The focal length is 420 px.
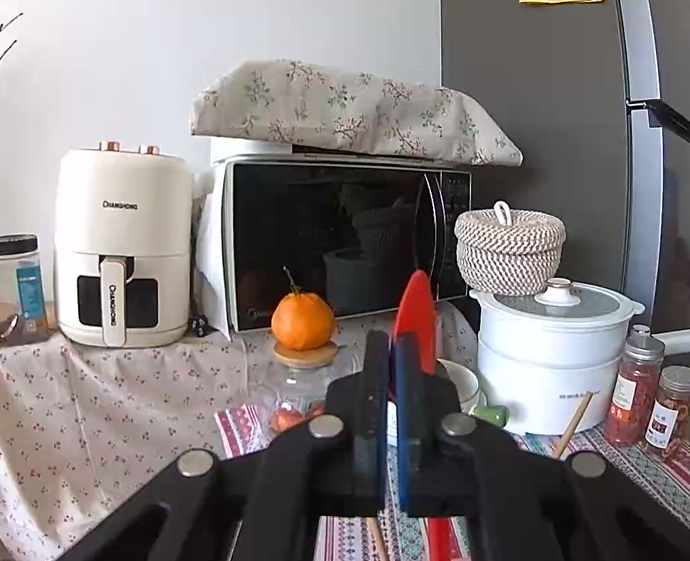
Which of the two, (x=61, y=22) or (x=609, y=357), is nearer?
(x=609, y=357)

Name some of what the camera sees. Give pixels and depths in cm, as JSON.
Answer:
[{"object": "red utensil", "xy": [418, 309], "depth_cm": 15.1}]

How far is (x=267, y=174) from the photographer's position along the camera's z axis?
0.56m

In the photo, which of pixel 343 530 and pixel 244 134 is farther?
pixel 244 134

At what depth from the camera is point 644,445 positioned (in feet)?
1.35

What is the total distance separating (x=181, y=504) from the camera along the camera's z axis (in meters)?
0.06

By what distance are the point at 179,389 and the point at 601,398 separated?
1.981ft

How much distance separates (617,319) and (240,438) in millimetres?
554

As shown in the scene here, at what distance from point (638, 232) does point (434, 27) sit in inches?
30.74

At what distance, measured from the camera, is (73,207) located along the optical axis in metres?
0.50

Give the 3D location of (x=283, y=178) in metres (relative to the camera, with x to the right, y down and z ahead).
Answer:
(-0.088, -0.141, 0.568)

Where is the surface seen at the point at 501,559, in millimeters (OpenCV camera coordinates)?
(19, 38, 44)

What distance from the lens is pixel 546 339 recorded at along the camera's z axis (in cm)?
45.6

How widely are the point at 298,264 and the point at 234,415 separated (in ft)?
0.85

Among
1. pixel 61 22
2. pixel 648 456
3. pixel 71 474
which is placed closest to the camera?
pixel 648 456

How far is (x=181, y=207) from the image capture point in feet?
1.97

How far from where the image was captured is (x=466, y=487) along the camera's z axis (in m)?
0.07

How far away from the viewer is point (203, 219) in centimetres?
62.8
